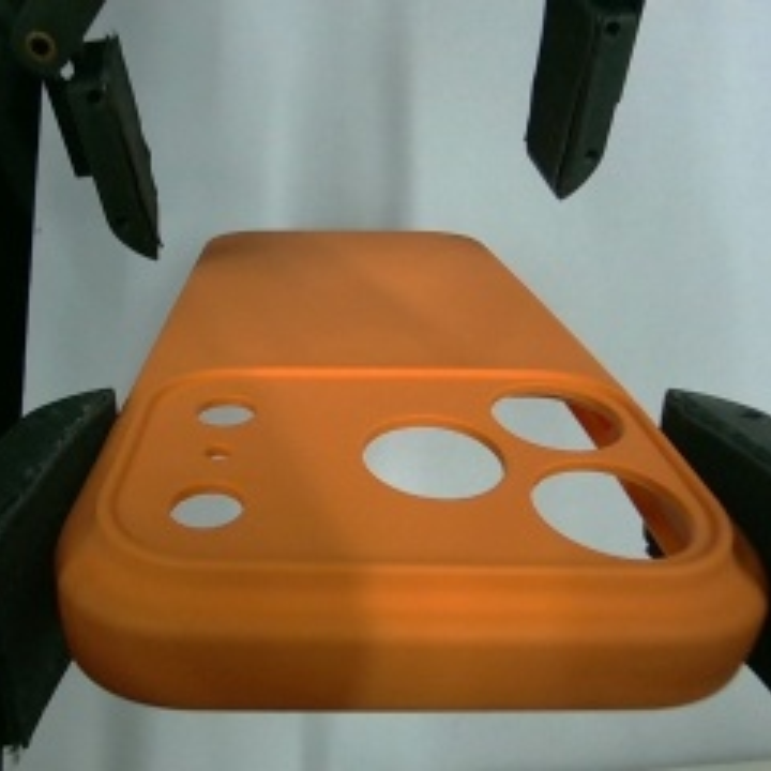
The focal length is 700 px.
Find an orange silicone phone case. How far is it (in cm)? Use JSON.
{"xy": [367, 599], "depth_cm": 6.3}
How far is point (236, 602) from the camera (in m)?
0.06
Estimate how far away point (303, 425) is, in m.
0.08
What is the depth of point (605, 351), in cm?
24.6
